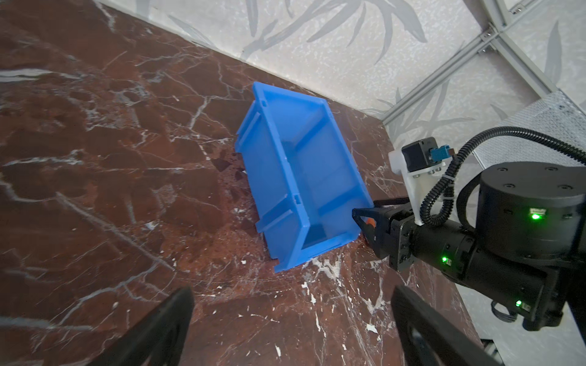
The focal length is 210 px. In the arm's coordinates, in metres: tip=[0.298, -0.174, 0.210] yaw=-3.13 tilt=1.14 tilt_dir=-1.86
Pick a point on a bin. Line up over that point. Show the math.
Bin: at (301, 177)
Where the gripper would land: (193, 317)
Gap right in the picture ≈ 0.153 m
Gap up in the picture ≈ 0.232 m
Picture right, in the arm's axes = (cos(yaw), sin(yaw)) = (cos(-3.13), sin(-3.13)) = (-1.000, -0.012)
Picture up, in the arm's axes = (-sin(yaw), cos(yaw)) = (0.012, -1.000)
Move = gap right × picture right + gap up × picture up = 0.153 × (-1.000, -0.012) + 0.232 × (0.012, -1.000) = (-0.150, -0.234) m
New position = tip + move = (0.298, -0.174) + (-0.150, -0.234) = (0.148, -0.408) m
Distance to move = √((-0.150)² + (-0.234)²) = 0.278 m
Lined up to begin with (within 0.02 m)? 0.278 ≥ 0.02, so no
